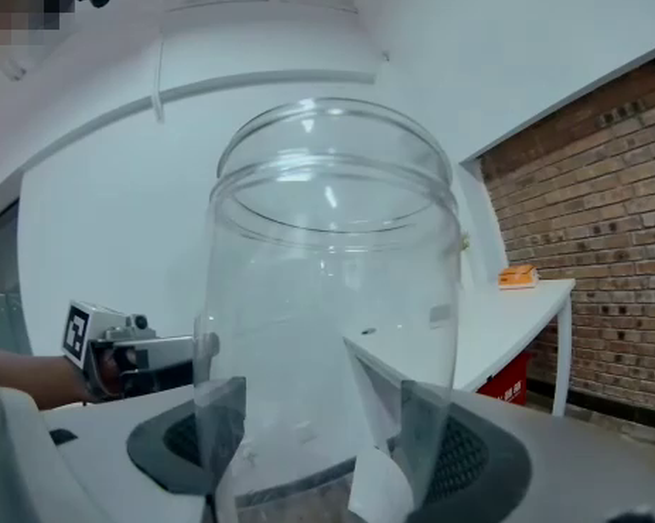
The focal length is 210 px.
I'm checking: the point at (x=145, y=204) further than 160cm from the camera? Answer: no
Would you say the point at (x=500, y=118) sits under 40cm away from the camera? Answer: no
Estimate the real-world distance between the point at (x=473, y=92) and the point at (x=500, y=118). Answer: 19.1cm or so.
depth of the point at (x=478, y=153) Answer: 87.5cm, roughly.
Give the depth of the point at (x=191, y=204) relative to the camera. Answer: Somewhere near 75.6cm.
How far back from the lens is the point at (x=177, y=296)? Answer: Somewhere near 69.0cm.
